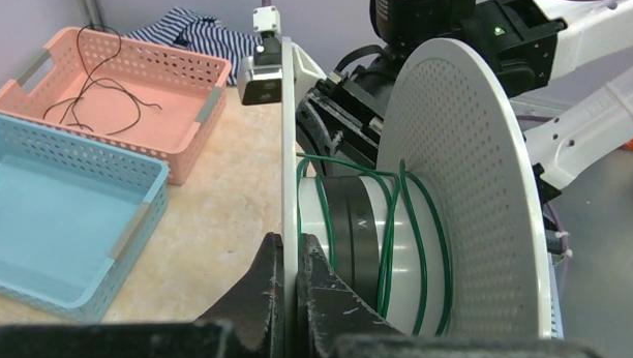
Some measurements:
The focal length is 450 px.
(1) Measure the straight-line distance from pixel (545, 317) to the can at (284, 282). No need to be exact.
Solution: This image doesn't seem to have a can in it.
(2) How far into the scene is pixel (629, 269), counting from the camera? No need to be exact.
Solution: Depth: 64 cm.
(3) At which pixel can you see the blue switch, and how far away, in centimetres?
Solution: I can't see the blue switch here.
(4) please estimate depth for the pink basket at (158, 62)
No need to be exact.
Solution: It's 73 cm away.
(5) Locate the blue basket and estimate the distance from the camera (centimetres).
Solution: (127, 230), 50 cm
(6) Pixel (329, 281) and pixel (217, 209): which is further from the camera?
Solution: It's pixel (217, 209).
